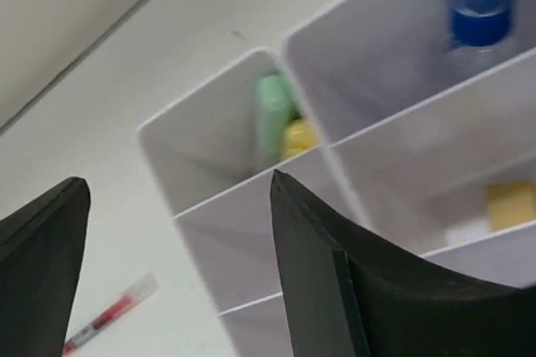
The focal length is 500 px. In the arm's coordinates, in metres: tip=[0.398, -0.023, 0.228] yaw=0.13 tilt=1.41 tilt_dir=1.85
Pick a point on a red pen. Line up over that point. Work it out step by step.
Red pen: at (145, 286)
Where the gripper would land: (430, 273)
Offset right in the picture ≈ -0.235 m
Offset up in the picture ≈ 0.020 m, after correcting for the viewing angle (in raw pixels, the point is below the landing spot)
Picture right, in the arm's axes = (cos(yaw), sin(yaw)) = (cos(0.13), sin(0.13)) = (0.992, 0.130)
Picture up, in the arm's axes = (-sin(yaw), cos(yaw)) = (-0.130, 0.992)
Move = offset right × picture right + offset up × picture up = -0.235 × (0.992, 0.130) + 0.020 × (-0.130, 0.992) = (-0.236, -0.011) m
New position = tip + move = (0.398, -0.023) + (-0.236, -0.011) = (0.162, -0.034) m
Length of the move = √((-0.236)² + (-0.011)²) = 0.236 m
Lined up before the move (within 0.02 m)? 0.236 ≥ 0.02, so no
